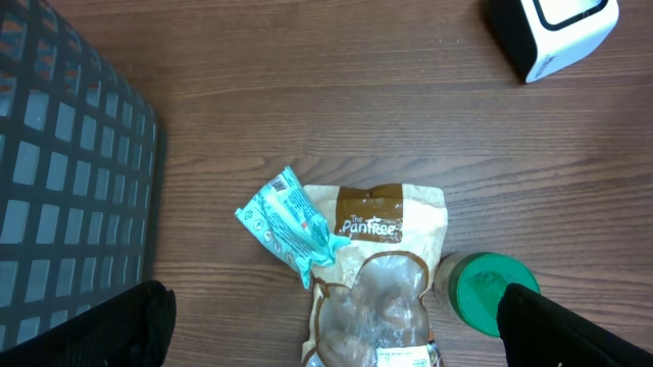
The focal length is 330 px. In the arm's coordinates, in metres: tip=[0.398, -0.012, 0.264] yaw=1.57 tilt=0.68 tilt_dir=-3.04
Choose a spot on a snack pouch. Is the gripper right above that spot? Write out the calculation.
Snack pouch: at (370, 327)
Spot straight below the gripper: (343, 270)
Offset right in the picture ≈ 0.025 m
Offset up in the picture ≈ -0.051 m
Picture right, in the arm's axes = (cos(yaw), sin(yaw)) = (cos(1.57), sin(1.57)) = (0.001, 1.000)
Picture up, in the arm's axes = (-sin(yaw), cos(yaw)) = (-1.000, 0.001)
Move = offset right * picture right + offset up * picture up = 0.025 * (0.001, 1.000) + (-0.051) * (-1.000, 0.001) = (0.051, 0.025) m
New position = tip + move = (0.398, -0.012) + (0.051, 0.025) = (0.449, 0.013) m
Distance to move = sqrt(0.051^2 + 0.025^2) = 0.057 m
Lined up (within 0.02 m)? 0.057 >= 0.02, so no
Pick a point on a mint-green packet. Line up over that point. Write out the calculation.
Mint-green packet: at (280, 215)
Spot straight below the gripper: (343, 270)
Offset right in the picture ≈ -0.065 m
Offset up in the picture ≈ 0.054 m
Picture right, in the arm's axes = (cos(yaw), sin(yaw)) = (cos(1.57), sin(1.57)) = (0.001, 1.000)
Picture up, in the arm's axes = (-sin(yaw), cos(yaw)) = (-1.000, 0.001)
Move = offset right * picture right + offset up * picture up = -0.065 * (0.001, 1.000) + 0.054 * (-1.000, 0.001) = (-0.054, -0.065) m
New position = tip + move = (0.398, -0.012) + (-0.054, -0.065) = (0.344, -0.077) m
Distance to move = sqrt((-0.054)^2 + (-0.065)^2) = 0.085 m
Lined up to begin with (within 0.02 m)? 0.085 >= 0.02, so no
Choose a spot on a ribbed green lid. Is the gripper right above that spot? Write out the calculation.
Ribbed green lid: at (486, 270)
Spot straight below the gripper: (343, 270)
Offset right in the picture ≈ 0.116 m
Offset up in the picture ≈ 0.004 m
Picture right, in the arm's axes = (cos(yaw), sin(yaw)) = (cos(1.57), sin(1.57)) = (0.001, 1.000)
Picture up, in the arm's axes = (-sin(yaw), cos(yaw)) = (-1.000, 0.001)
Move = offset right * picture right + offset up * picture up = 0.116 * (0.001, 1.000) + 0.004 * (-1.000, 0.001) = (-0.004, 0.116) m
New position = tip + move = (0.398, -0.012) + (-0.004, 0.116) = (0.394, 0.104) m
Distance to move = sqrt((-0.004)^2 + 0.116^2) = 0.116 m
Lined up (within 0.02 m)? 0.116 >= 0.02, so no
